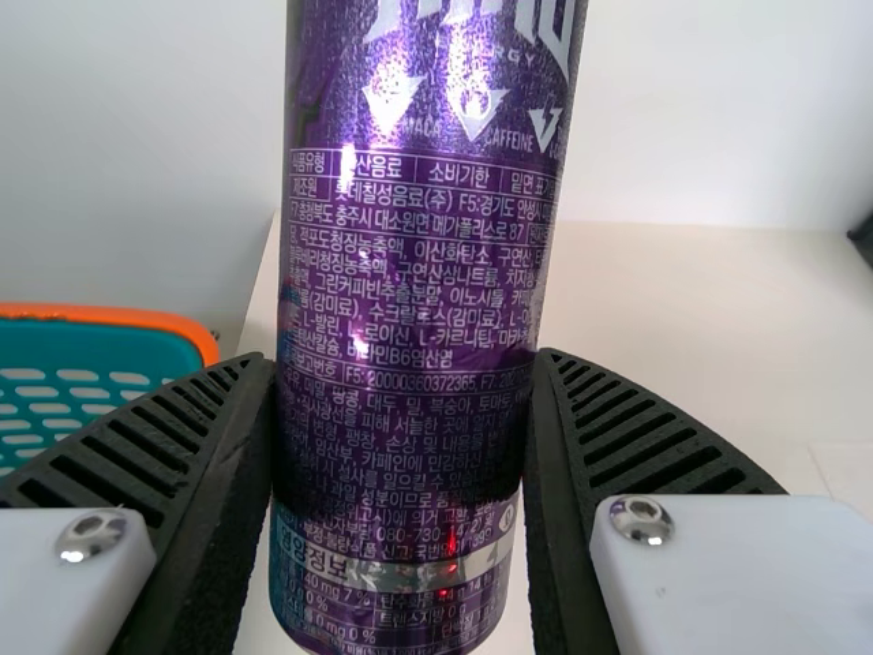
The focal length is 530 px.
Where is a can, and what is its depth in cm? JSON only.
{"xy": [411, 273], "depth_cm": 9.0}
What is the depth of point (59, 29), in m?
0.326
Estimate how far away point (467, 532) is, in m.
0.102
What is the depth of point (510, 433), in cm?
10.5
